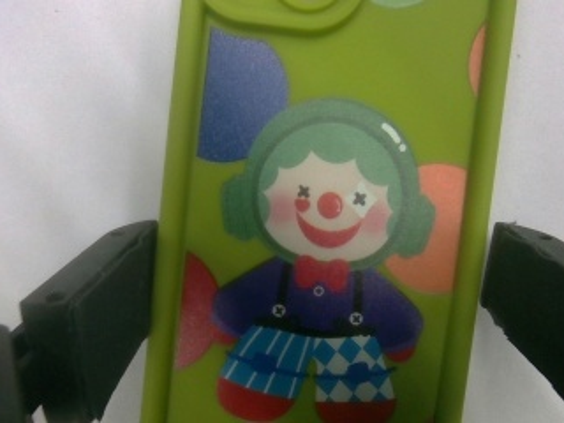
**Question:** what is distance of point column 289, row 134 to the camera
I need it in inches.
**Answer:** Maybe 3.2 inches.

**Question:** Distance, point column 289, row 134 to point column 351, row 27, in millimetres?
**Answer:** The distance is about 26 millimetres.

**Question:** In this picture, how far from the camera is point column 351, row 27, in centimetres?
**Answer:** Roughly 8.1 centimetres.

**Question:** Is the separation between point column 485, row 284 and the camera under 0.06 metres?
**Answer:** Nope

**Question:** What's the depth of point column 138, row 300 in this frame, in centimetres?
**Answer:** Looks like 7.7 centimetres.

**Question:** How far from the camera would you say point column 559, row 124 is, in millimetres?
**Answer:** Its depth is about 102 millimetres.

